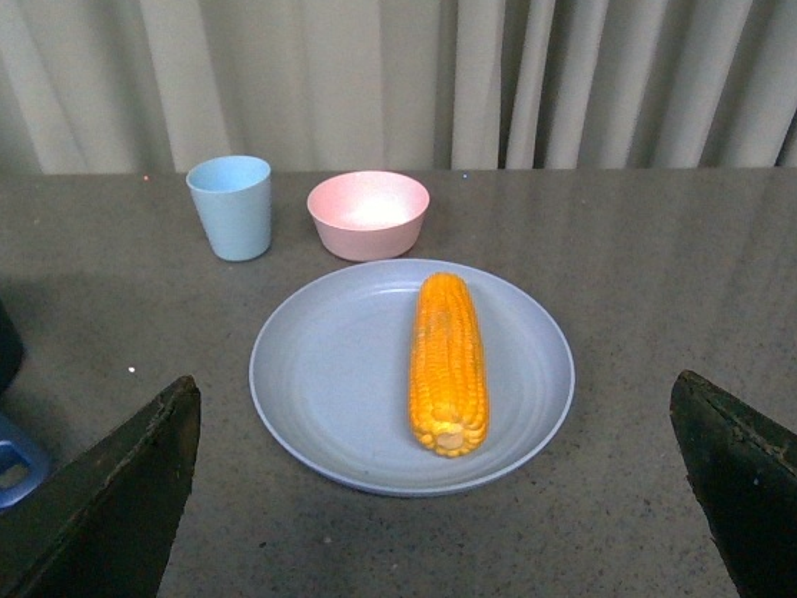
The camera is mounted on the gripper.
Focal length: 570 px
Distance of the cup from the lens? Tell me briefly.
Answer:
About 505 millimetres.
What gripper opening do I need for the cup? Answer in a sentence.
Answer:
It measures about 66 millimetres.
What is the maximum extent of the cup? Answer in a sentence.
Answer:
My estimate is 102 millimetres.
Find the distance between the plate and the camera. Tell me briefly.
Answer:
About 406 millimetres.
